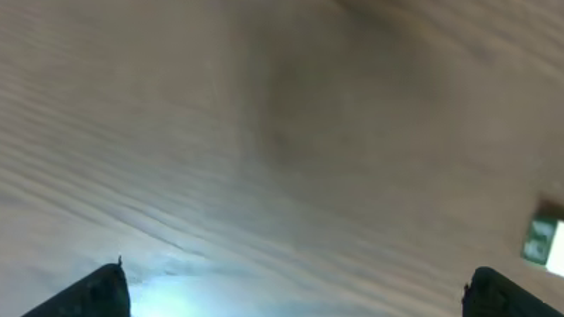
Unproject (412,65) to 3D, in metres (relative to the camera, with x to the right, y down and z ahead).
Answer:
(0.089, -0.063, 0.306)

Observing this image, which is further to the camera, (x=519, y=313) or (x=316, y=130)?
(x=316, y=130)

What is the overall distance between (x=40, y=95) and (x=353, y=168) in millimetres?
204

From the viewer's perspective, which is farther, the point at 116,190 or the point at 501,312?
the point at 116,190

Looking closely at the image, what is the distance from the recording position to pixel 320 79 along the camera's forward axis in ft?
0.989

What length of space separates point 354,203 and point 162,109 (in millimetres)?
138

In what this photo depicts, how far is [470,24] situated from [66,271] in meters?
0.309

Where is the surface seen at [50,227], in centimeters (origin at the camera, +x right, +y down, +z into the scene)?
(-14.2, 4.2, 28.7)

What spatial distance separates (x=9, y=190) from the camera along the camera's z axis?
0.939ft

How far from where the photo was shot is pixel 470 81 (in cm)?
30.8

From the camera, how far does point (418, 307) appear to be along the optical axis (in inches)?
11.74

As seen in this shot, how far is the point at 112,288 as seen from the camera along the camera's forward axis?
0.091 m

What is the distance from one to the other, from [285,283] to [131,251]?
0.319 ft

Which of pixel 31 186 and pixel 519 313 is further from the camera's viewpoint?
pixel 31 186

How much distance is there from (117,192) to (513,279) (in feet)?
0.864

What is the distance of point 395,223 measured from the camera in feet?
0.983

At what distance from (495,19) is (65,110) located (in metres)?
0.295

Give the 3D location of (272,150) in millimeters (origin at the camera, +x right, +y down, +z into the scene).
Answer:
(-6, -6, 297)

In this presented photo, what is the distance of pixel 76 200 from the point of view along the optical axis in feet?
0.946

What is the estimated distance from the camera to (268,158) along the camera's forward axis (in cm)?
29.7

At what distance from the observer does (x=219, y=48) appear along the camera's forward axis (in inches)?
11.75
